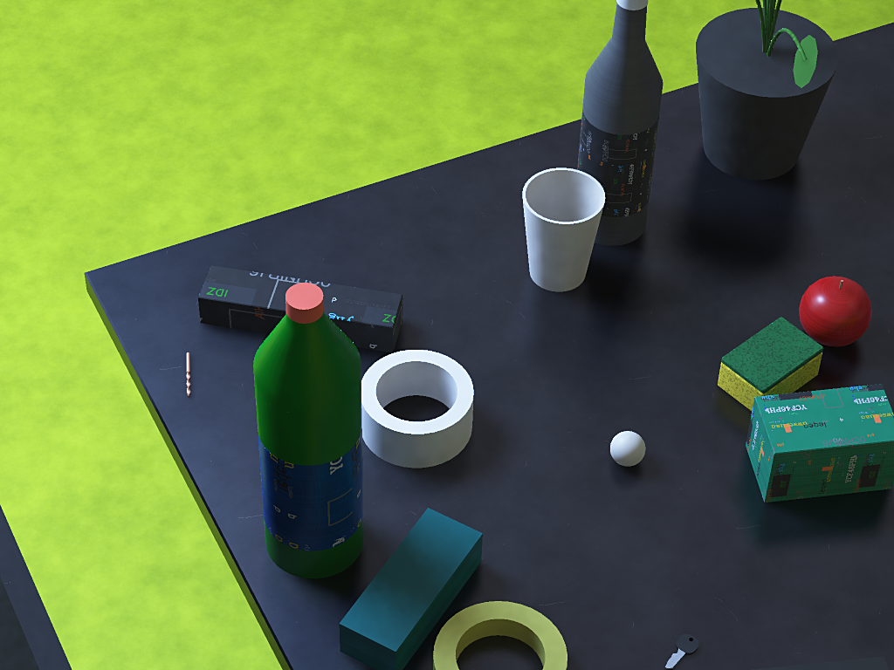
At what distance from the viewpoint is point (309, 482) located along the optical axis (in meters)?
1.77

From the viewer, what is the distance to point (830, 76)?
215.5 centimetres

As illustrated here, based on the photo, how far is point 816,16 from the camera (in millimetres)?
3947

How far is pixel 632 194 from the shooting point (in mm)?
2120

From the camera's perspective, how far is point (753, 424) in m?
1.95

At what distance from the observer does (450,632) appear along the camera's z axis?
180.0cm

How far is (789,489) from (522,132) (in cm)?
185.3

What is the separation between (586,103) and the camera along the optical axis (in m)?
2.06

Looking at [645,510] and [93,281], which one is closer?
[645,510]

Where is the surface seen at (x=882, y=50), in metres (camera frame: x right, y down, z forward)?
(0.494, -0.323, 2.397)

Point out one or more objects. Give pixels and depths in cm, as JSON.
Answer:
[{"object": "block", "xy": [410, 592], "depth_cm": 180.8}, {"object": "sponge", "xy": [770, 363], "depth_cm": 200.3}]

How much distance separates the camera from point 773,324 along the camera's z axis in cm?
203.9

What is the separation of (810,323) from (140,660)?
1257 mm

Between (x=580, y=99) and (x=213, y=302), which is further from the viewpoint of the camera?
(x=580, y=99)

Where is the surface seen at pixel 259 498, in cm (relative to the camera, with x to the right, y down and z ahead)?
(-17.1, 14.9, 192.8)

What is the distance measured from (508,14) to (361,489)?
7.331 feet

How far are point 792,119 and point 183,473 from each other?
0.72 m

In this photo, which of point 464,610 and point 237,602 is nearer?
point 464,610
